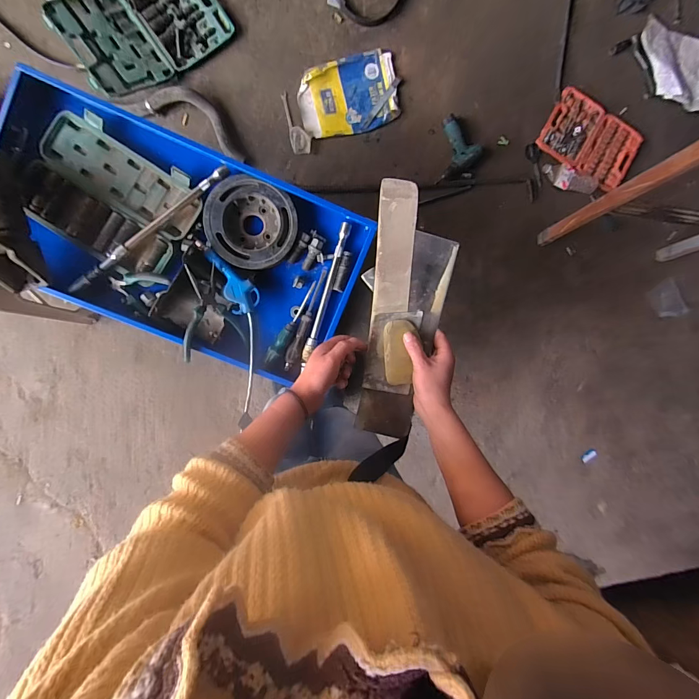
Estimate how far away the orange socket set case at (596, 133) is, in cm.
121.6
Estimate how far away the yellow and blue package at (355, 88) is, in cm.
127.9
